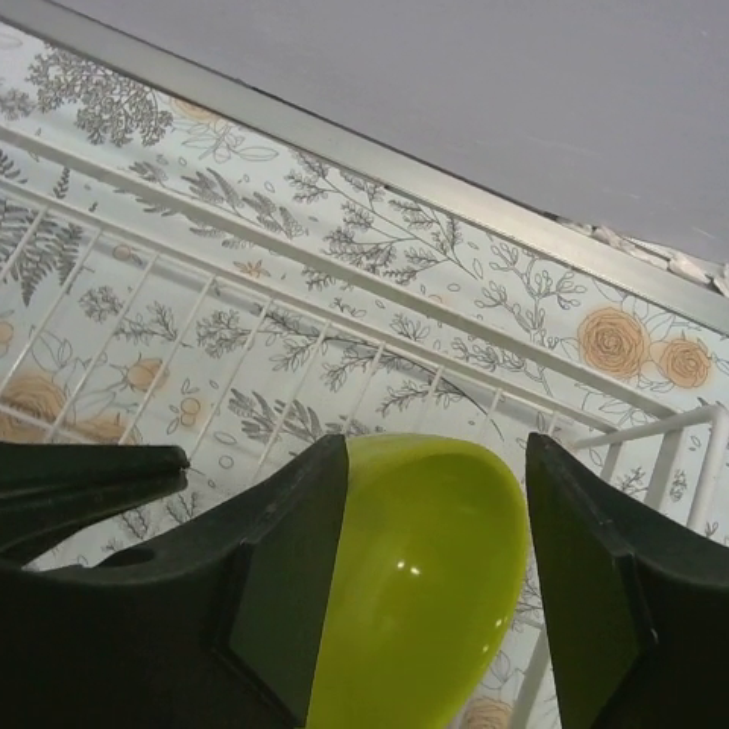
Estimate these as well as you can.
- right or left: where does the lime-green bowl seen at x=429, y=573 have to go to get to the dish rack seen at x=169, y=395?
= left
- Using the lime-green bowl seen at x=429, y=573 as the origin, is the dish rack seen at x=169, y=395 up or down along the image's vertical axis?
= up
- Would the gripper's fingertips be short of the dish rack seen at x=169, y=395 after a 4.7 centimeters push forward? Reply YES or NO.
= YES
